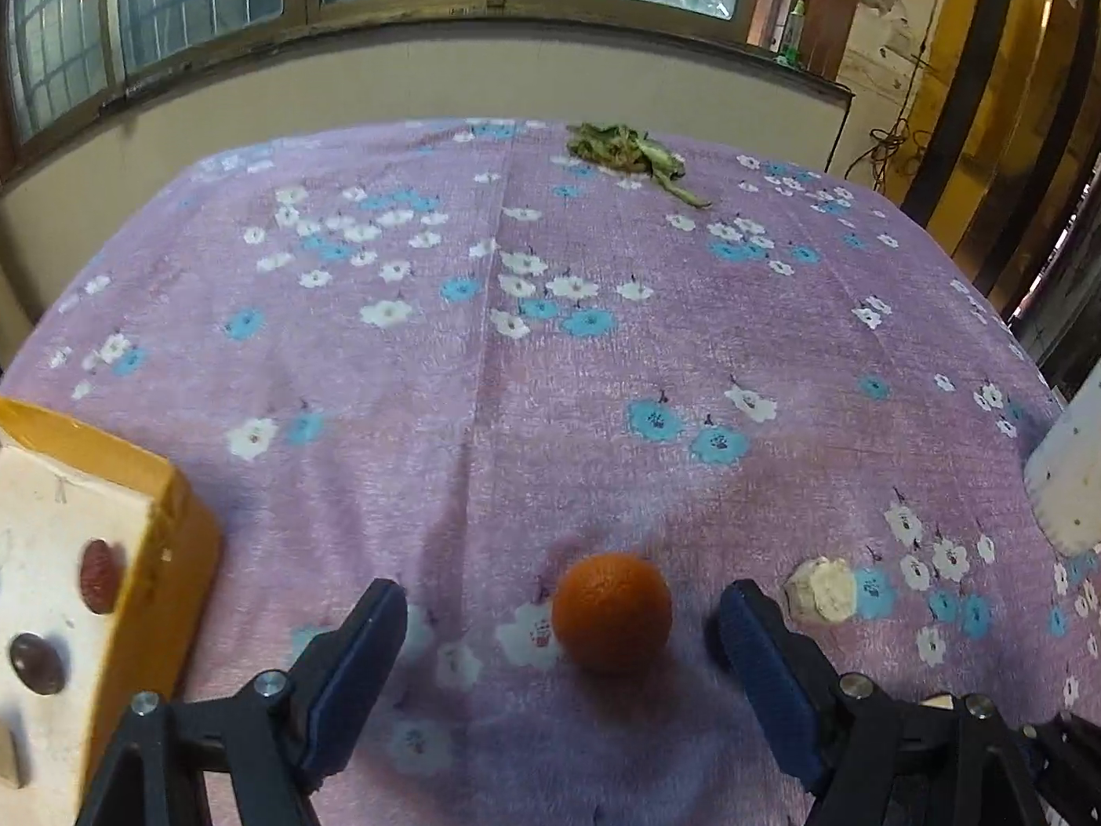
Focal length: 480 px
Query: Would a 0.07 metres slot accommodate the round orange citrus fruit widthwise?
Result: yep
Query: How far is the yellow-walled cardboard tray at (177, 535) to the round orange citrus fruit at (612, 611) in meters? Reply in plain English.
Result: Straight-line distance, the yellow-walled cardboard tray to the round orange citrus fruit: 0.136 metres.
